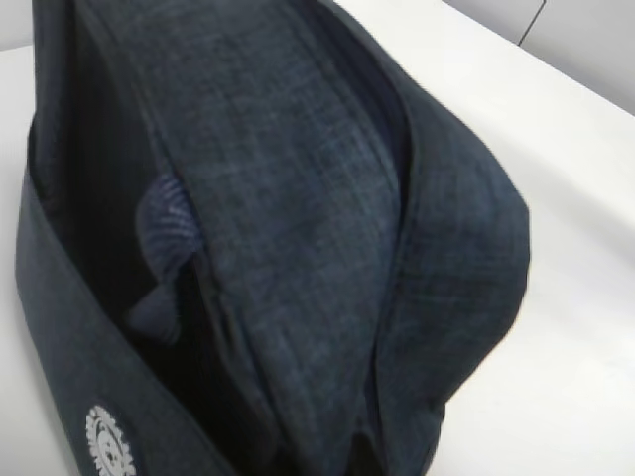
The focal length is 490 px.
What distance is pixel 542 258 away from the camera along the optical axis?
1.298ft

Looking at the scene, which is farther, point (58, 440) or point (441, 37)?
point (441, 37)

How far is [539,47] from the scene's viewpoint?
0.661 m

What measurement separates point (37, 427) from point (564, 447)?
0.292 meters

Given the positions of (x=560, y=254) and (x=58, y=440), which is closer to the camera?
(x=58, y=440)

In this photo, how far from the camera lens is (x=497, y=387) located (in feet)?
1.020

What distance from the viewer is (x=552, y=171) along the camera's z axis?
477 mm

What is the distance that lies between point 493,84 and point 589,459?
1.303ft

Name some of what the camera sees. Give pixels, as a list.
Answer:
- bag [299,228]

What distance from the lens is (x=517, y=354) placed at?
0.329 m

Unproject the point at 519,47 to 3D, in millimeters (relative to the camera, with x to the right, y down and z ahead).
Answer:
(277, -240, 675)

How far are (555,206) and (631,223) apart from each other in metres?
0.079

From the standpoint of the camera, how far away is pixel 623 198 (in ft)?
1.568

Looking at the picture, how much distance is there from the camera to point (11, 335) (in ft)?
0.870

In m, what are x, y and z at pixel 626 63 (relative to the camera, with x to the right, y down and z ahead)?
(0.380, -0.195, 0.606)

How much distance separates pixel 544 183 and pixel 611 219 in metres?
0.067

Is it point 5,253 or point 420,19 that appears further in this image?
point 420,19

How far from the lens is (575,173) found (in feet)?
1.593
